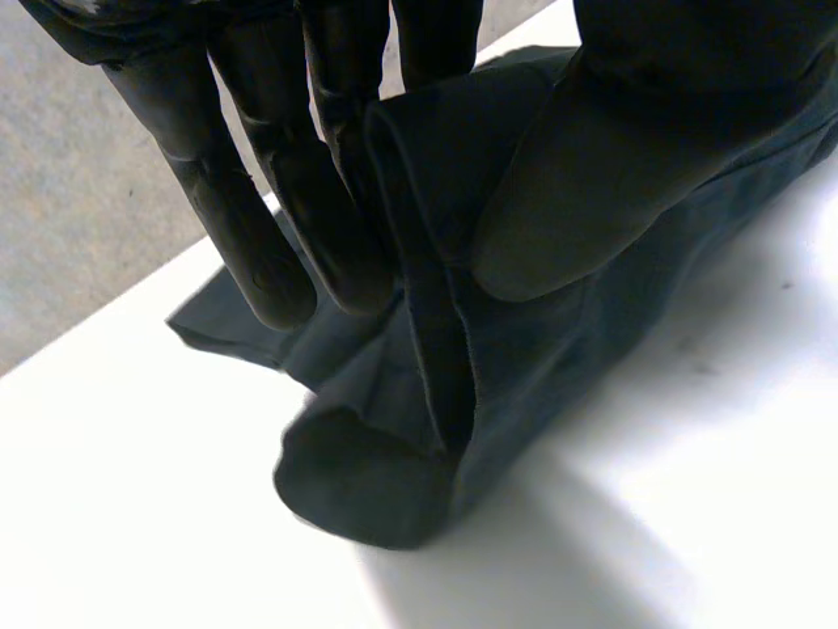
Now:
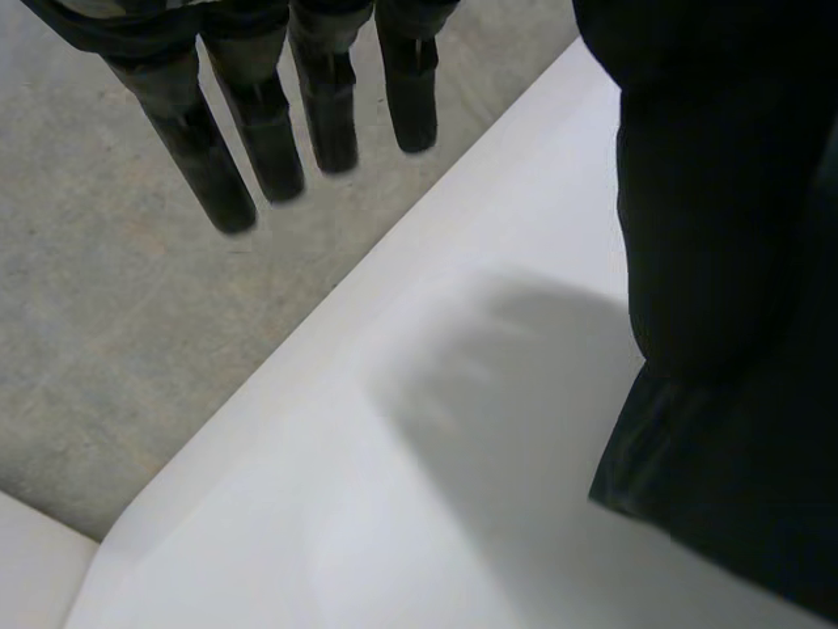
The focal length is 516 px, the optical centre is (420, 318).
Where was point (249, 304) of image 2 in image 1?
[101, 262]
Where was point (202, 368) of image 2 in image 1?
[55, 302]
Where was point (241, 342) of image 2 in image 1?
[90, 288]
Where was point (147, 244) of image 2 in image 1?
[25, 207]
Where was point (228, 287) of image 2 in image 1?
[86, 248]
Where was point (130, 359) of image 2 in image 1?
out of view
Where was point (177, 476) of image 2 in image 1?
[25, 375]
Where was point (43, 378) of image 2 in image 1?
out of view
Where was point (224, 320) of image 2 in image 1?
[79, 270]
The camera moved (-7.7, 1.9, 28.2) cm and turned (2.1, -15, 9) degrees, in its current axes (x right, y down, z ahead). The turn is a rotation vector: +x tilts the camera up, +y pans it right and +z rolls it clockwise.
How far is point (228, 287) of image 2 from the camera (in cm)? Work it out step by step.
Same point in image 1: (86, 248)
Lens distortion: small
Without the rotation = (86, 248) rotated by (-2.1, 15, -9) degrees = (249, 311)
Parallax in y = 311 − 287 = 24 px
Pixels from centre = 311 − 318 = -7 px
Depth = (focal length × move down − pixels from centre × move ahead) ÷ parallax = (516 × 1.9 − (-7) × 28.2) ÷ 24 = (980.4 − (-197.4)) ÷ 24 = 1177.8 ÷ 24 = 49.1 cm
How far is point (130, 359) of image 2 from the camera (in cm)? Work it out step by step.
Same point in image 1: out of view, so can't triangulate
Estimated depth ≈ 47.2 cm
